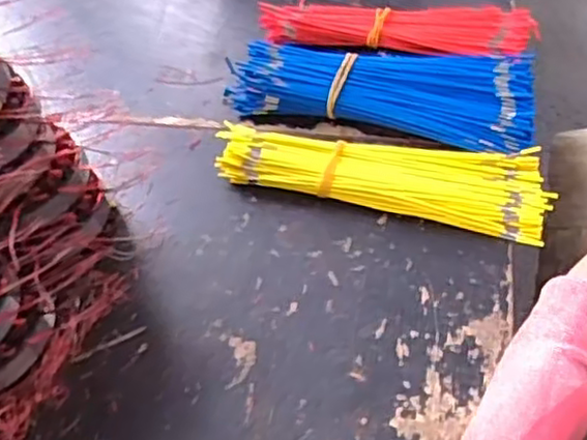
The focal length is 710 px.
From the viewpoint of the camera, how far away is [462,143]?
53.0 centimetres

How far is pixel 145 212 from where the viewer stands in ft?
1.79

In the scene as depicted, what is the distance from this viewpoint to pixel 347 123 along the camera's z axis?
22.29 inches

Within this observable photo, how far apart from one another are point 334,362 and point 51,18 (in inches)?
18.70

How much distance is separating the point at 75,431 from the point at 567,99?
1193mm

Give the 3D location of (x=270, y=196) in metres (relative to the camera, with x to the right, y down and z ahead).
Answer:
(-0.016, -0.018, 0.538)

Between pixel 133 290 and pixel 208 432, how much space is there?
118mm

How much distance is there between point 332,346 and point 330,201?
11.9 centimetres

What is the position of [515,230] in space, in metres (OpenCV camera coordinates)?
(0.152, 0.007, 0.475)

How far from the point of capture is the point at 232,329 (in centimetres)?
47.1

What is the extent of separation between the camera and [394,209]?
1.638 ft

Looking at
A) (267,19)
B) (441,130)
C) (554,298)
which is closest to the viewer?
(554,298)

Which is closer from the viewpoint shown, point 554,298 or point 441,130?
point 554,298

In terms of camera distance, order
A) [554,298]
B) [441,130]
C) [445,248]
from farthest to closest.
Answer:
[441,130] → [445,248] → [554,298]

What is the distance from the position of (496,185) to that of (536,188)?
29mm

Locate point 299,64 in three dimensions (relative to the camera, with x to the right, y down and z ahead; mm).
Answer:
(6, -127, 580)

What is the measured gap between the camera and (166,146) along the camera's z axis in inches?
23.04

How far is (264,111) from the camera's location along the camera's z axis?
0.58 meters

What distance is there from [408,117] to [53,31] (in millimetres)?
369

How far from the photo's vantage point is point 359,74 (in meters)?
0.57

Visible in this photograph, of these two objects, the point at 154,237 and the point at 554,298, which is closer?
the point at 554,298

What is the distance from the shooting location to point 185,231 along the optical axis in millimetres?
528
